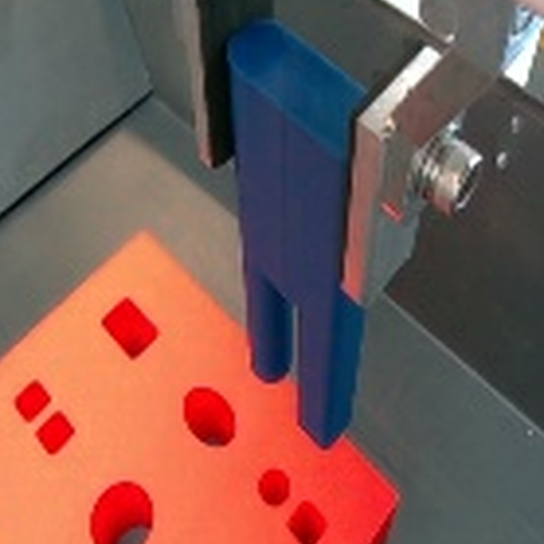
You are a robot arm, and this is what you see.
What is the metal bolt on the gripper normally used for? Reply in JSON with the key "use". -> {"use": "fastening parts together"}
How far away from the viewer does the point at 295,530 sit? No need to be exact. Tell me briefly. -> From where the picture was taken, the point at 295,530 is about 35 centimetres away.
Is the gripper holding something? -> Yes, it is.
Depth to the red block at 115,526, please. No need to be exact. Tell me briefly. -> The red block at 115,526 lies at roughly 36 centimetres from the camera.
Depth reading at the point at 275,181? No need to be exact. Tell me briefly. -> Along the camera's viewing axis, the point at 275,181 is 14 centimetres out.
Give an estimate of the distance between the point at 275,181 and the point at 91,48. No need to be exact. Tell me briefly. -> The straight-line distance between the point at 275,181 and the point at 91,48 is 47 centimetres.
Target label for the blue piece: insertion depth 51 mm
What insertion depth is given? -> 51 mm
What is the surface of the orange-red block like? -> It is a mostly smooth surface with round and square holes cut into it.
